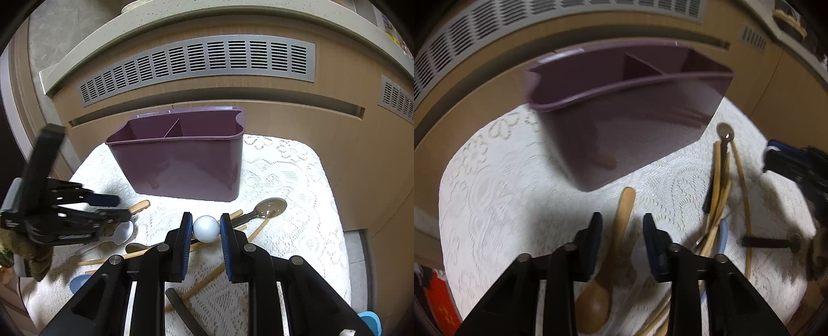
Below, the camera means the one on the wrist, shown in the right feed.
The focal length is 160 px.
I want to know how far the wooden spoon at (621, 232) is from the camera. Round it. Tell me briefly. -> 0.13 m from the camera.
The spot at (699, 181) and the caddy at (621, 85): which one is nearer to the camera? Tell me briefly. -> Closer: the caddy at (621, 85)
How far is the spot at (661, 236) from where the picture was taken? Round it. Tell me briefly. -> Estimated at 0.09 m.
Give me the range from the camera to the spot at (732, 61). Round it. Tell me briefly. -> I'd estimate 0.30 m.
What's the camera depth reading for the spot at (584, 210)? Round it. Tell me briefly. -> The depth is 0.14 m.
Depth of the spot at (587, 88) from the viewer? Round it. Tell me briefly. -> The spot at (587, 88) sits about 0.13 m away.
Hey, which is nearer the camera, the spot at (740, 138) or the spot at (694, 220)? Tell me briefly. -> It looks like the spot at (694, 220) is nearer.
